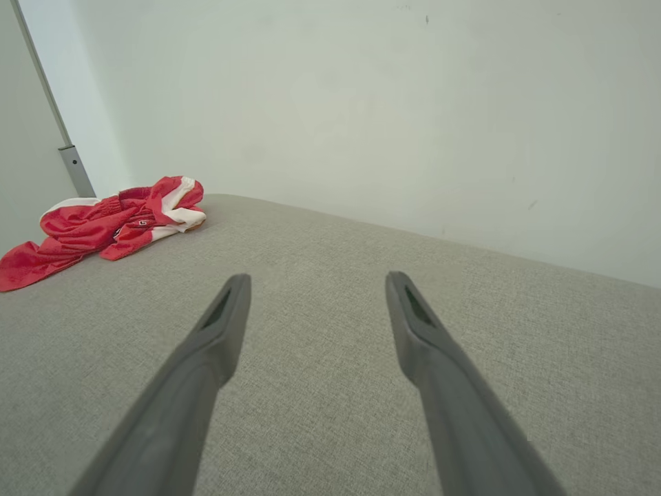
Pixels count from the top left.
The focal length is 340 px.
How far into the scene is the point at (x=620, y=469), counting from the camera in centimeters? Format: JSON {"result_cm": 16.1}
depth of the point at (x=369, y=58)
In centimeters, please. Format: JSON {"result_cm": 55.2}
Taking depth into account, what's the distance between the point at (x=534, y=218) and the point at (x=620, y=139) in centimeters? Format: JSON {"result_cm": 13.8}
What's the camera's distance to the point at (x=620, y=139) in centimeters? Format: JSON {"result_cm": 41.7}
